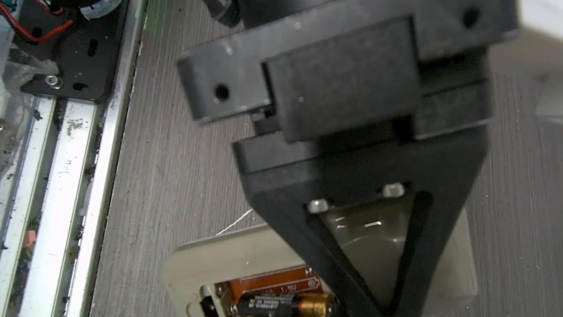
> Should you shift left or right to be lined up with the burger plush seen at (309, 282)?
no burger plush in this image
